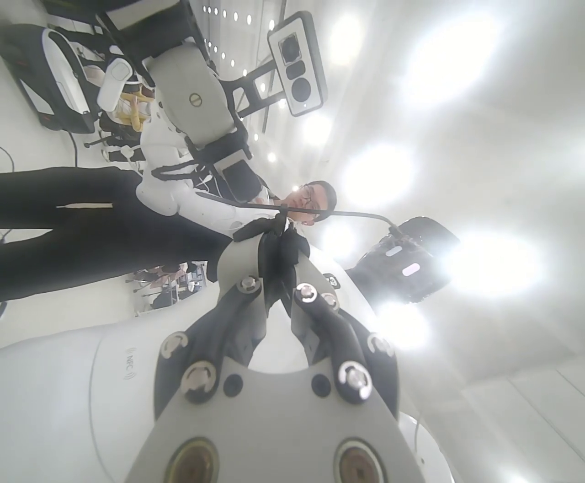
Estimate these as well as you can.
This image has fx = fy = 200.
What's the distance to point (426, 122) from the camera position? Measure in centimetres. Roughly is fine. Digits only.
350

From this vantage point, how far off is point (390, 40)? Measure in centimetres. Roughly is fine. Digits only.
348

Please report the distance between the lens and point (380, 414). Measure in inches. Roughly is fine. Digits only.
2

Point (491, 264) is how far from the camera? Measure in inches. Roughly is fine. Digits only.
133

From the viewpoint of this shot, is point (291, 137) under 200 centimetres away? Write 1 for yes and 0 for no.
0

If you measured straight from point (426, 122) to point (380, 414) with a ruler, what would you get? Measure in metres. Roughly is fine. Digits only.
4.71

